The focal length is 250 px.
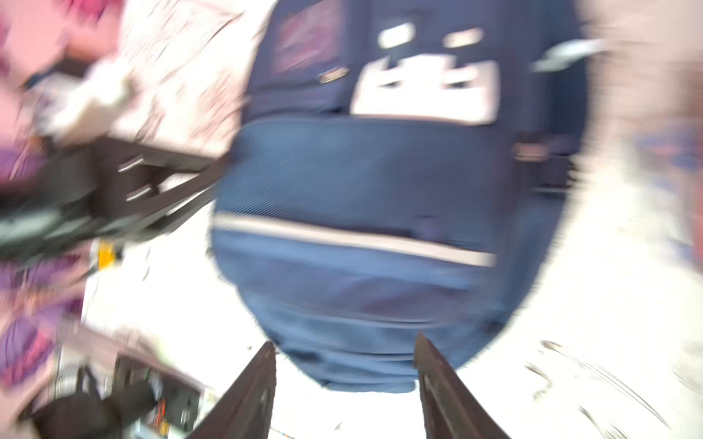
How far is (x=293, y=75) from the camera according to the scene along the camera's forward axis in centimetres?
29.5

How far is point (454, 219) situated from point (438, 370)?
0.132 meters

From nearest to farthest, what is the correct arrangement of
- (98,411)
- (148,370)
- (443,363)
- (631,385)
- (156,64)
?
(443,363) → (631,385) → (98,411) → (148,370) → (156,64)

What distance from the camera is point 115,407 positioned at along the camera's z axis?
364mm

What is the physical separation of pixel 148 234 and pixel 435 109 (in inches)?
10.56

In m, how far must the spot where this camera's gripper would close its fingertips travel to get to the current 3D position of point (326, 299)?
0.117

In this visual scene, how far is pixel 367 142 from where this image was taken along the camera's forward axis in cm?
22.5

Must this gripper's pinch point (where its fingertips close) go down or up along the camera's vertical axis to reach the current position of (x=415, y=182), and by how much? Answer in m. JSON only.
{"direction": "up", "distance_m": 0.074}

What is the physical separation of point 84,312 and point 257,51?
612mm

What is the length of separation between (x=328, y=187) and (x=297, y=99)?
0.117m

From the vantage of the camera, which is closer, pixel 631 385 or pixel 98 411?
pixel 631 385

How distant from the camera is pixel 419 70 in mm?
227

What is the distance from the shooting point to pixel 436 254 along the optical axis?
0.613 ft

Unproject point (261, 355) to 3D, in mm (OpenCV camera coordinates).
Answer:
(-28, 45, 84)

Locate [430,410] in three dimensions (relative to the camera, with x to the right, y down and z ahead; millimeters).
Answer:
(29, 61, 82)

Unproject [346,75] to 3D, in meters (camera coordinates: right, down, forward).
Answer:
(0.002, -0.131, 0.251)

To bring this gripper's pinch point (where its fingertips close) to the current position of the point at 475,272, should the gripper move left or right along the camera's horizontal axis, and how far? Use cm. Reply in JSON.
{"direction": "right", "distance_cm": 9.5}

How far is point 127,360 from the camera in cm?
45.5

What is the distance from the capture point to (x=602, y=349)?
23.9 centimetres

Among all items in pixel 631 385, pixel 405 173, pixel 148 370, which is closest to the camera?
pixel 405 173

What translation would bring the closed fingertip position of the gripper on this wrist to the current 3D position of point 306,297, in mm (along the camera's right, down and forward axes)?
(-32, 18, 122)

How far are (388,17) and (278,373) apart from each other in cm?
43.2

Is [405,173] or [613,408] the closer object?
[405,173]

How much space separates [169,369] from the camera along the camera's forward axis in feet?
1.400

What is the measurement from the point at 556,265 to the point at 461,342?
14.9 centimetres

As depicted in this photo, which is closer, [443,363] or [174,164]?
[443,363]

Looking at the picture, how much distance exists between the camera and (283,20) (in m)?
0.317
